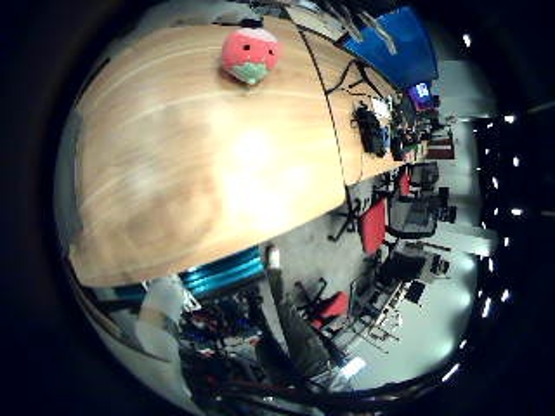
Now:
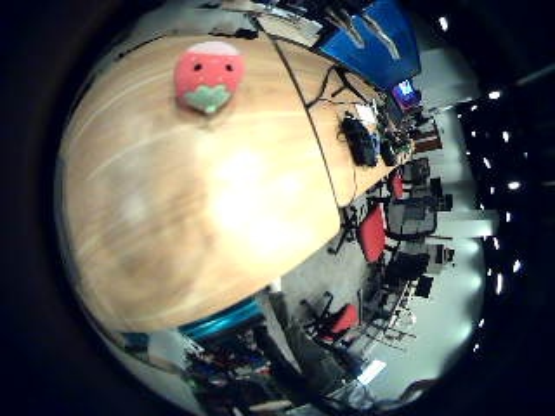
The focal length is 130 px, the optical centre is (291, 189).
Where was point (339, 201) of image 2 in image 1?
[345, 179]
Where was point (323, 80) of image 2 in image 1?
[343, 72]
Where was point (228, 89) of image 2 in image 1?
[267, 68]
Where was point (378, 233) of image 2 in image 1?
[379, 227]
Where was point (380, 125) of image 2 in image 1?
[393, 121]
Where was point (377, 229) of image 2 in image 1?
[378, 223]
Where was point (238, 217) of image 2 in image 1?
[263, 169]
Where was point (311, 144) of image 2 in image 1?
[327, 126]
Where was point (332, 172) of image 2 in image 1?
[342, 152]
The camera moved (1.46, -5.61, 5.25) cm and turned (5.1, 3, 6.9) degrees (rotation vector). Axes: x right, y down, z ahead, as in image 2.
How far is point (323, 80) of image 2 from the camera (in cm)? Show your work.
In image 1: (343, 72)
Lens distortion: too large to triangulate
Depth by eye ≈ 45.4 cm
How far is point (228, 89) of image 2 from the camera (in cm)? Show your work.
In image 1: (267, 68)
Lens distortion: too large to triangulate
Depth by eye ≈ 15.6 cm
